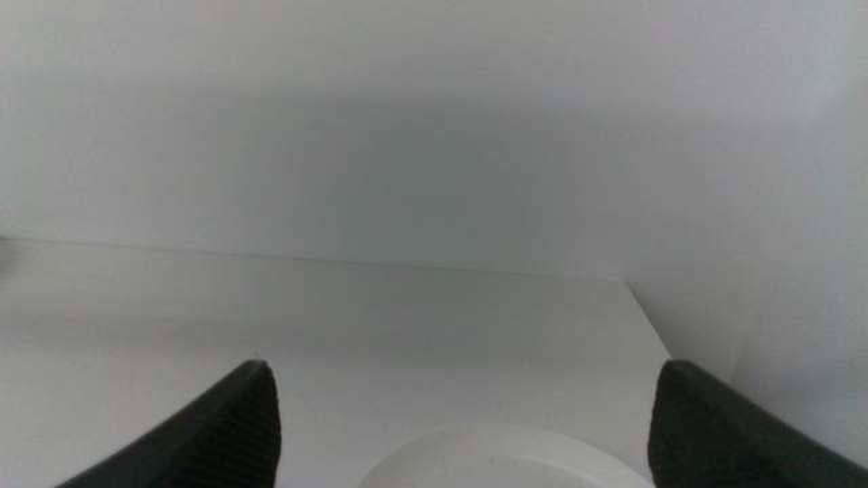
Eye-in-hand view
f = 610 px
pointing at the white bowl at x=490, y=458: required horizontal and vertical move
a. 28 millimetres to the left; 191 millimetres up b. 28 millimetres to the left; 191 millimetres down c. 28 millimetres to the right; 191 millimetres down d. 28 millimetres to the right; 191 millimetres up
c
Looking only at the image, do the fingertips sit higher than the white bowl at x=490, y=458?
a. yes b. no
a
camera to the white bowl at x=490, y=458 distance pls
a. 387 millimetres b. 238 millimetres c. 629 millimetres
a
